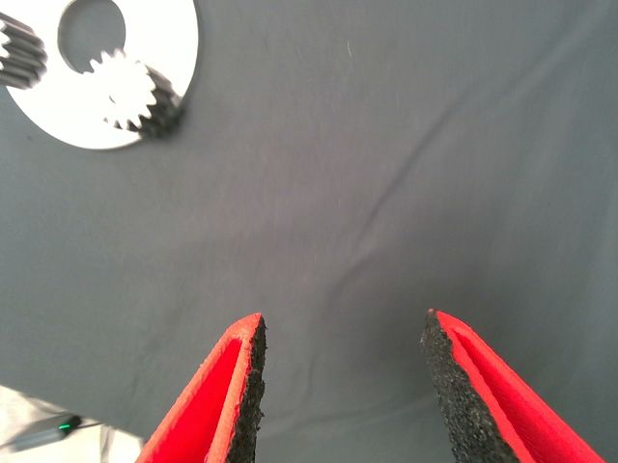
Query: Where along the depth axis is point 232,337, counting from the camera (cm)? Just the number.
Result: 8.3
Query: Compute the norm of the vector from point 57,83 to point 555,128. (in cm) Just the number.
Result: 31.0
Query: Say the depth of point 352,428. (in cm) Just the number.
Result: 24.6
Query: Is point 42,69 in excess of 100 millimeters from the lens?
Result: yes
